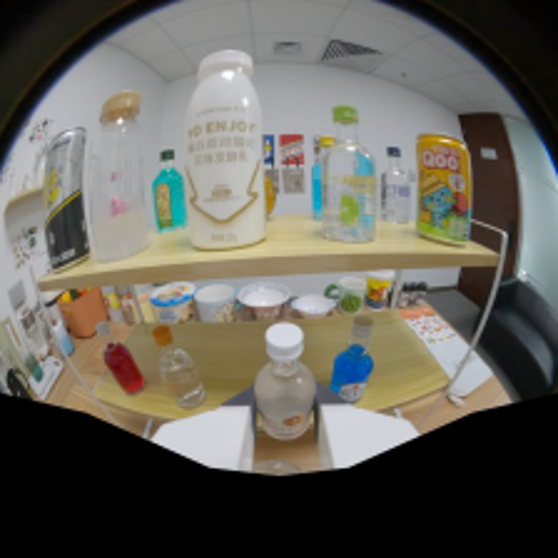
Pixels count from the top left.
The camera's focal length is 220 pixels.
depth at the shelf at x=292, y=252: 11.6cm
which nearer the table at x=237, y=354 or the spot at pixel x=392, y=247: the spot at pixel x=392, y=247
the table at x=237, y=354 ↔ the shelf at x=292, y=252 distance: 21.3cm
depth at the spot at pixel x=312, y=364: 26.0cm
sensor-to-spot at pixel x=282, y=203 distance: 183.9cm
